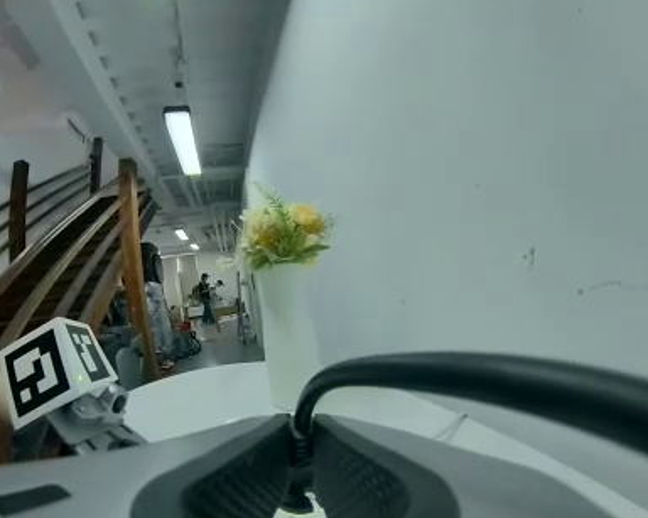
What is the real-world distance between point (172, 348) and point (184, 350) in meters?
0.31

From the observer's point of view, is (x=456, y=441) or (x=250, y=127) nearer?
(x=456, y=441)

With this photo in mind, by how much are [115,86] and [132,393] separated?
2.33 m

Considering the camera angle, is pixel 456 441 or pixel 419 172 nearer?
pixel 456 441

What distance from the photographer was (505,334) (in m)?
0.28

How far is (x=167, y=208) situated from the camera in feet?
11.02

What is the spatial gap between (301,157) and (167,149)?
2.49m

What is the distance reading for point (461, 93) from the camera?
0.31 m

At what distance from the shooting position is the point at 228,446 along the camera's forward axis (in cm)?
6.4

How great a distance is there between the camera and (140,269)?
2.18 metres

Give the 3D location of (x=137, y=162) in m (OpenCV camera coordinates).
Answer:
(-1.992, -1.110, 2.319)

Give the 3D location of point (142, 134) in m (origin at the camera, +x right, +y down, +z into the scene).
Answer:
(-1.836, -1.359, 2.179)

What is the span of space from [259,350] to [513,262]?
11.099ft

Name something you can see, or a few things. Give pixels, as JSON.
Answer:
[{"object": "black cord", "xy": [567, 392]}]

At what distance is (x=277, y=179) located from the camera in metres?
1.41

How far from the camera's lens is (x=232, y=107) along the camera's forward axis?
7.174 ft

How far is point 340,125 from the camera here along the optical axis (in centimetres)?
66.1

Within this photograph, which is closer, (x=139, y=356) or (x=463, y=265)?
(x=463, y=265)
